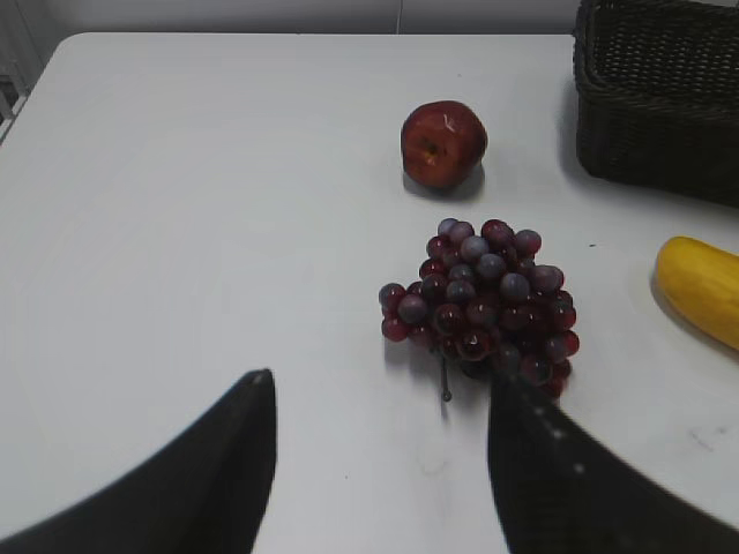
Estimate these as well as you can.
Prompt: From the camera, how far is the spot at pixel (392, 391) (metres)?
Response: The camera is 0.378 metres from the spot at pixel (392, 391).

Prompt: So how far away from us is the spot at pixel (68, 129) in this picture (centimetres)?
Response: Close to 54.6 centimetres.

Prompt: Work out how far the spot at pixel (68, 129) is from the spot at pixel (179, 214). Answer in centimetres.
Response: Best guess: 16.8 centimetres.

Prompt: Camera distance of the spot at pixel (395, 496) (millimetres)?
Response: Looks like 334 millimetres.

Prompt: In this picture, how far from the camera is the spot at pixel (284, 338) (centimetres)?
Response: I'd estimate 40.3 centimetres.

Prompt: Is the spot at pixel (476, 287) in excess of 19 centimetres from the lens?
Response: Yes

